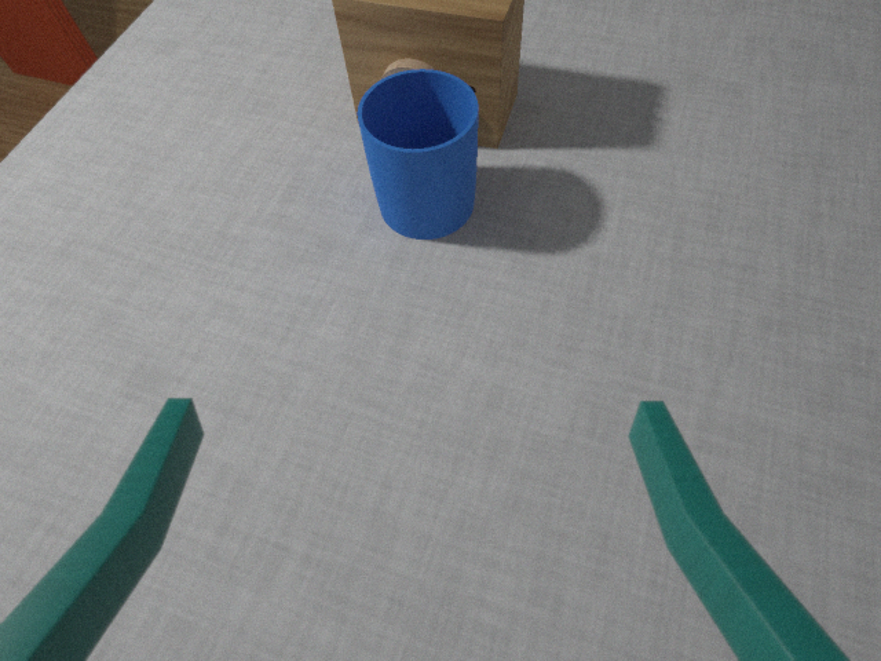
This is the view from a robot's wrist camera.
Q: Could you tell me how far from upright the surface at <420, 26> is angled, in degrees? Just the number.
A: 0
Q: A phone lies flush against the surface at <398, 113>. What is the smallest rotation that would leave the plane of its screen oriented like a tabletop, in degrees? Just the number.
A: 89
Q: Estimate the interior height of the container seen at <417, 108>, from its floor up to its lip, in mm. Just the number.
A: 66
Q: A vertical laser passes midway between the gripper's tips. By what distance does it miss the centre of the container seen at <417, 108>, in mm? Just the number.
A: 205
